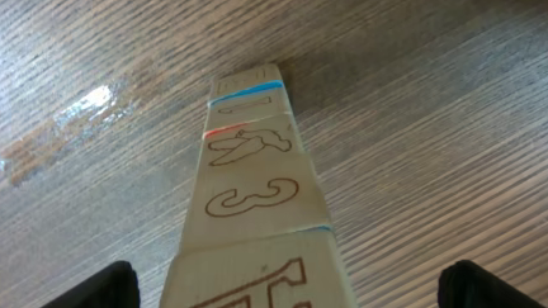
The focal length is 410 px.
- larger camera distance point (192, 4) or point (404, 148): Point (404, 148)
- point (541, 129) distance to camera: 20.9 centimeters
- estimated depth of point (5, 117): 18.7 centimeters
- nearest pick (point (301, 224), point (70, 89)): Point (301, 224)
